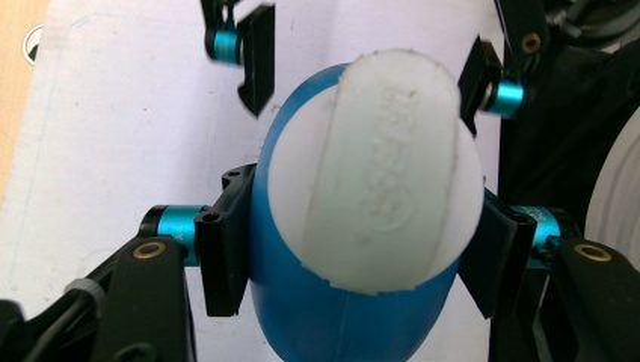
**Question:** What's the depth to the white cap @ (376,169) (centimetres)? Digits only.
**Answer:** 6.2

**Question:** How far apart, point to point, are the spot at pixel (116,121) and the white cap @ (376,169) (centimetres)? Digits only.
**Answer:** 36.2

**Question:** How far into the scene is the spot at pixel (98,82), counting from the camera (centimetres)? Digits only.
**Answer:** 34.5

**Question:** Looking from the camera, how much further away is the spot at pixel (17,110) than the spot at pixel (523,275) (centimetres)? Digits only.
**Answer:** 27.6

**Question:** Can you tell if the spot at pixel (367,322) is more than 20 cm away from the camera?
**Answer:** No

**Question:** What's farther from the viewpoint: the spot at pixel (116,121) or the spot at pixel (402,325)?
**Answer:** spot at pixel (116,121)

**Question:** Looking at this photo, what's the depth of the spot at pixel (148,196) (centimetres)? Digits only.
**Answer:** 33.1

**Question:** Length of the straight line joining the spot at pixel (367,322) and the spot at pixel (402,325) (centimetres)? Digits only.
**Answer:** 1.0

